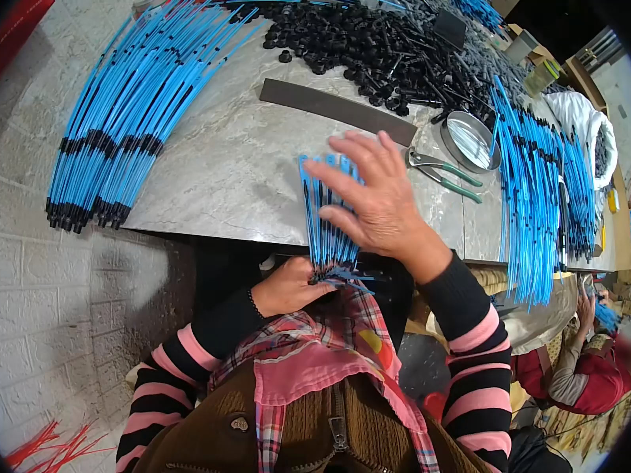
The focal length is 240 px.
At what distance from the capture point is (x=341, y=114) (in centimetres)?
32.4

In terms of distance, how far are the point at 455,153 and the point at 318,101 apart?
249 mm

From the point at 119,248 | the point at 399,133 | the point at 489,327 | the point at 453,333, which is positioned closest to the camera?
the point at 489,327

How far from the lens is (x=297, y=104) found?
320 mm

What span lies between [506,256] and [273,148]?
440 millimetres

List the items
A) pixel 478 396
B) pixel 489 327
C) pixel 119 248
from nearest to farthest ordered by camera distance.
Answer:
pixel 478 396
pixel 489 327
pixel 119 248

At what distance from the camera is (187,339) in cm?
26.7

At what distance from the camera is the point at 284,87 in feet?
1.036

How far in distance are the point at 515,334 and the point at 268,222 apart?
2.269 ft

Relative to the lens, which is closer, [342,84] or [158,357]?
[158,357]

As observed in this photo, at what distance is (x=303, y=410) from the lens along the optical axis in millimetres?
175

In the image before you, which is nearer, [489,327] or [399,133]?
[489,327]

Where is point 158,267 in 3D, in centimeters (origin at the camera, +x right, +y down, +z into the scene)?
(-51.4, 10.1, 66.9)

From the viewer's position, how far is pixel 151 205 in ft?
0.927

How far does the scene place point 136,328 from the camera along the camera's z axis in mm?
520

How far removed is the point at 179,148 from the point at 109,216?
0.145 m

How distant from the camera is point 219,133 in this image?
0.309m

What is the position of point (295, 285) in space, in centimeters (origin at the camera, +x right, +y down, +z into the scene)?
(-2.4, 6.0, 29.1)

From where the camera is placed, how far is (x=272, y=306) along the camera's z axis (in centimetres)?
29.2

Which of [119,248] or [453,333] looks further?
[119,248]

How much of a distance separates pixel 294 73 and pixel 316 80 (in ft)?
0.132

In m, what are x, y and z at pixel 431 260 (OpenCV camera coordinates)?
(0.127, 0.026, 0.242)

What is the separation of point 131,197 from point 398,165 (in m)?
0.350
